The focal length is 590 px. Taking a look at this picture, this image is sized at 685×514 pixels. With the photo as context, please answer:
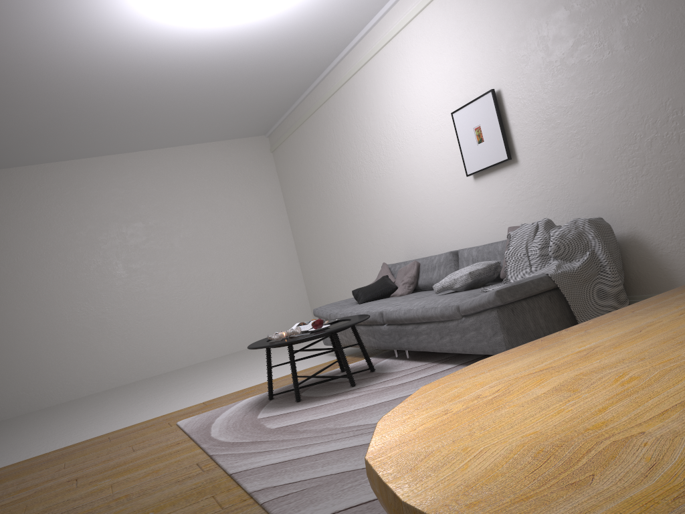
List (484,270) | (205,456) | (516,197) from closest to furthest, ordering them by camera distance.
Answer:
(205,456)
(484,270)
(516,197)

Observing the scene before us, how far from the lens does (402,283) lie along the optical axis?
18.3 feet

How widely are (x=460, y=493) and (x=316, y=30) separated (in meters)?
6.20

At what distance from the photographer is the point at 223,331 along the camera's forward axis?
890 cm

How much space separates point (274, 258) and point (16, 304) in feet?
11.7

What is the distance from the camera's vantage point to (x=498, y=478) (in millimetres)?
231

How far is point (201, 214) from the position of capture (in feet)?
29.4

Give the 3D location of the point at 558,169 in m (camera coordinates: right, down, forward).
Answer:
(1.41, -0.64, 4.32)

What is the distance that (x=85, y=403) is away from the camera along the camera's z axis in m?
7.16

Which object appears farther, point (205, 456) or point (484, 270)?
point (484, 270)

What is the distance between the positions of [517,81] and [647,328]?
4.40 meters

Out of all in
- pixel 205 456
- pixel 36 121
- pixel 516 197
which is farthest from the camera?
pixel 36 121

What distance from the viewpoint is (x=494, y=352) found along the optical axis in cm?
355

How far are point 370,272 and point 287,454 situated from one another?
4.54 m

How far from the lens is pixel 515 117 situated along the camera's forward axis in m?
4.60

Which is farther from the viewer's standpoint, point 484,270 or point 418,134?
point 418,134

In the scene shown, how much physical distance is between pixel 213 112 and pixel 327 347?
342cm

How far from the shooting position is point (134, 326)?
27.5ft

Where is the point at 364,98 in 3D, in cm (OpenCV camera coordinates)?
(-2, -176, 658)

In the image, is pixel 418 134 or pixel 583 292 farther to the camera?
pixel 418 134

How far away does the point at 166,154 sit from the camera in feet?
29.0

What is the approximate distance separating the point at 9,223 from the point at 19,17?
4317 mm

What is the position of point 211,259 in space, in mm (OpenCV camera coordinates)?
(-2341, 25, 8941)
